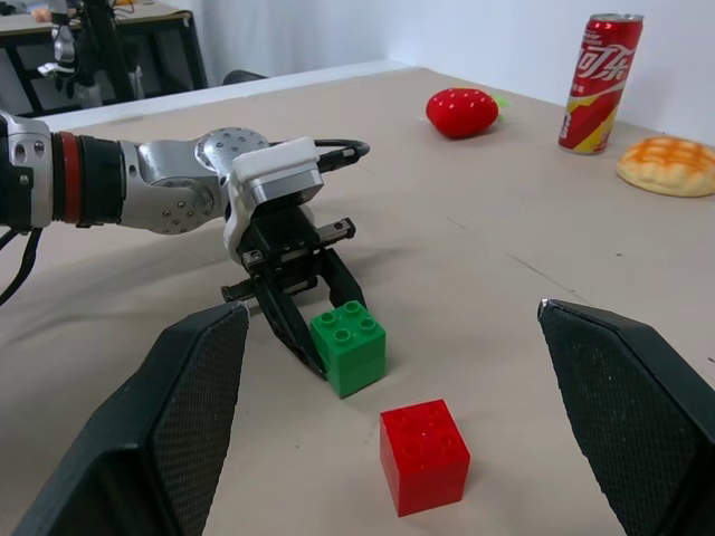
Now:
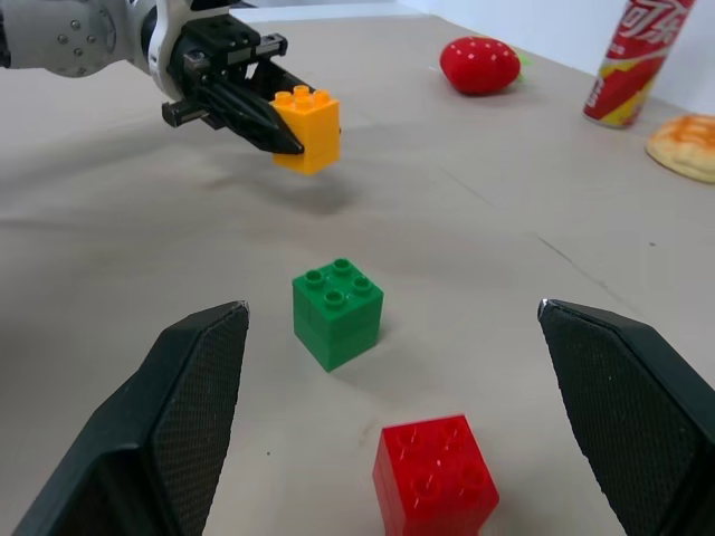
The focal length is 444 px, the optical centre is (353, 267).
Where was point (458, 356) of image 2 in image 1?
[449, 363]
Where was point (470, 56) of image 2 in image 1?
[451, 106]
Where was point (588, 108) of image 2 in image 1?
[561, 140]
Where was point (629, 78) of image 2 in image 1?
[592, 111]
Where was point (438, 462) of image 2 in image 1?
[423, 434]
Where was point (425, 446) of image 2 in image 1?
[413, 423]
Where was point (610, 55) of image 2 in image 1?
[573, 93]
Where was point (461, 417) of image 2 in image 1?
[441, 401]
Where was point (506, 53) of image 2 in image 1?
[483, 99]
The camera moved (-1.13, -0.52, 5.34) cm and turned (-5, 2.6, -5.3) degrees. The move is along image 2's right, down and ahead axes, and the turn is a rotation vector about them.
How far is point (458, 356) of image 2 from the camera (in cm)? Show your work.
Same point in image 1: (449, 363)
Lens distortion: small
With the camera's turn undone = (449, 363) rotated by (5, -2.6, 5.3) degrees = (420, 330)
Shift in x = 420 − 458 = -38 px
Pixels from centre = 420 − 353 = 67 px
Depth = (focal length × move right − pixels from centre × move ahead) ÷ shift = (444 × (-1.13) − 67 × 5.34) ÷ (-38) = (-501.72 − 357.78) ÷ (-38) = -859.5 ÷ (-38) = 22.6 cm
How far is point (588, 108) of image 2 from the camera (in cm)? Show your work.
Same point in image 1: (561, 140)
Lens distortion: small
With the camera's turn undone = (561, 140) rotated by (5, -2.6, 5.3) degrees = (555, 119)
Shift in x = 555 − 588 = -33 px
Pixels from centre = 555 − 353 = 202 px
Depth = (focal length × move right − pixels from centre × move ahead) ÷ shift = (444 × (-1.13) − 202 × 5.34) ÷ (-33) = (-501.72 − 1078.68) ÷ (-33) = -1580.4 ÷ (-33) = 47.9 cm
